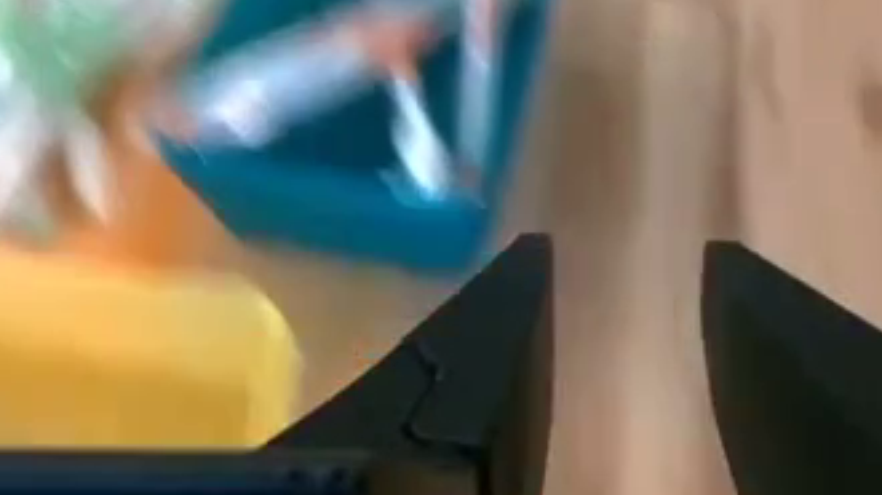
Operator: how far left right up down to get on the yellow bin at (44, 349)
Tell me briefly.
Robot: I'd say 7.4 inches left and 4.6 inches down.
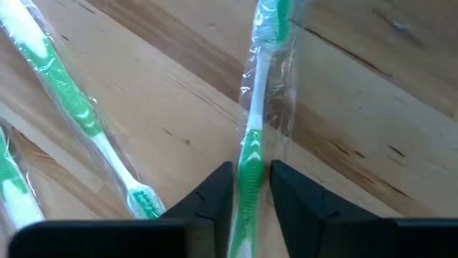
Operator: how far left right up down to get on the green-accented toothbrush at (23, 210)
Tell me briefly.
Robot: I'd say 5.1 inches left and 1.3 inches down.
